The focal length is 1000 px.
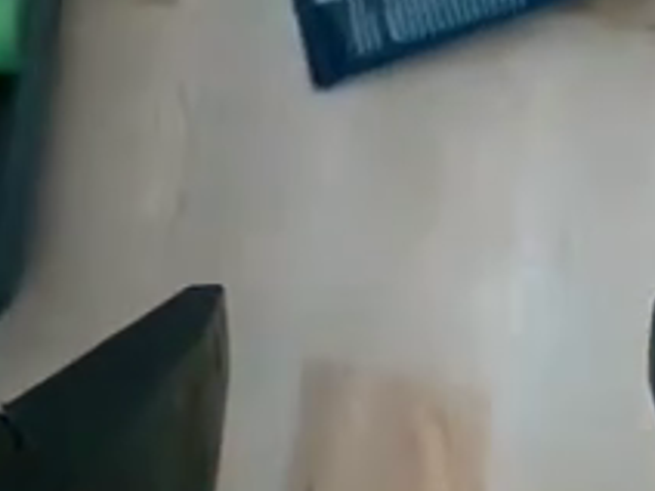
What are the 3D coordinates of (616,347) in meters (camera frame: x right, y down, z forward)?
(0.067, 0.024, 0.234)

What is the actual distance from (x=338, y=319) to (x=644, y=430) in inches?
2.93

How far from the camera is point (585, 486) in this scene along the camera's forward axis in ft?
0.752

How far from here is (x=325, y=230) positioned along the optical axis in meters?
0.239

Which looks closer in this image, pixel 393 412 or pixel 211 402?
pixel 211 402

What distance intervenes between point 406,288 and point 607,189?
0.179ft

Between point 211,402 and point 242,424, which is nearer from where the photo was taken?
point 211,402

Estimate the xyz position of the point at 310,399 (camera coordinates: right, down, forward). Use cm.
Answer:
(-0.4, 3.5, 23.2)

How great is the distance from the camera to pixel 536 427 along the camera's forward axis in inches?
9.12

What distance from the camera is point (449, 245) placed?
0.238 meters

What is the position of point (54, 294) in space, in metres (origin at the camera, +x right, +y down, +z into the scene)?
(-0.063, 0.011, 0.236)

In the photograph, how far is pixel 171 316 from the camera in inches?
3.89

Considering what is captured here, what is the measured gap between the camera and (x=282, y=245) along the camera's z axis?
23.8 centimetres

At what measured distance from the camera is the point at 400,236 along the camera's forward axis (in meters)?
0.239

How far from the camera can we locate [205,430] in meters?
0.097

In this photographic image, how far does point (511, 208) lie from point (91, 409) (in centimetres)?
17.5

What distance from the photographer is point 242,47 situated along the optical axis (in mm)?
246

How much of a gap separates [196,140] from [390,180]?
1.89 inches

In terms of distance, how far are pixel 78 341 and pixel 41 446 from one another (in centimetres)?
16.7
